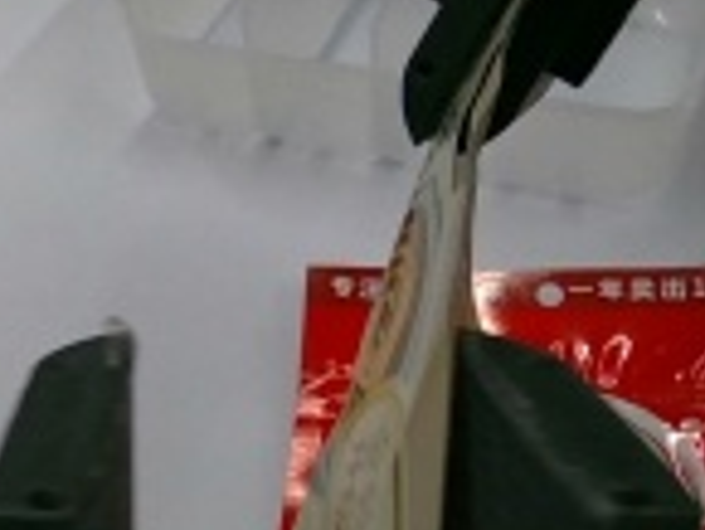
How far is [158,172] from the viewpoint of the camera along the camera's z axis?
0.435 metres

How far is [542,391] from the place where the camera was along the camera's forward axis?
0.093 metres

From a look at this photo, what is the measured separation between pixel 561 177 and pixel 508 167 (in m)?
0.020

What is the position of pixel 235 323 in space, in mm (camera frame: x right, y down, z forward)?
(-42, 21, 375)

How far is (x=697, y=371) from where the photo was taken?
336 millimetres

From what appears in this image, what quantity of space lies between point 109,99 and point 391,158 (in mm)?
133

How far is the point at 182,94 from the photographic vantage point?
44.7 centimetres

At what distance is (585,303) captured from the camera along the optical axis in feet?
1.157

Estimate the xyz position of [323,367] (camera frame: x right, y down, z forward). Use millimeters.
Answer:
(-11, 34, 346)

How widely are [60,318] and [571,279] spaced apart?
178 millimetres

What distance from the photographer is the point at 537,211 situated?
41.4 centimetres

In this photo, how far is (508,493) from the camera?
0.288ft

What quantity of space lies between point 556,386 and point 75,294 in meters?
0.316

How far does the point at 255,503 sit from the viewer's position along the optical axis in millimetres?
322

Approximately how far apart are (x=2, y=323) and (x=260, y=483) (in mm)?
120

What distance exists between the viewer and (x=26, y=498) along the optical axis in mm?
72

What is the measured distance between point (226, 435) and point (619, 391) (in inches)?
4.83

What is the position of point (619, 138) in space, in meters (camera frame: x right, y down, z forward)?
(0.091, -0.043, 0.392)
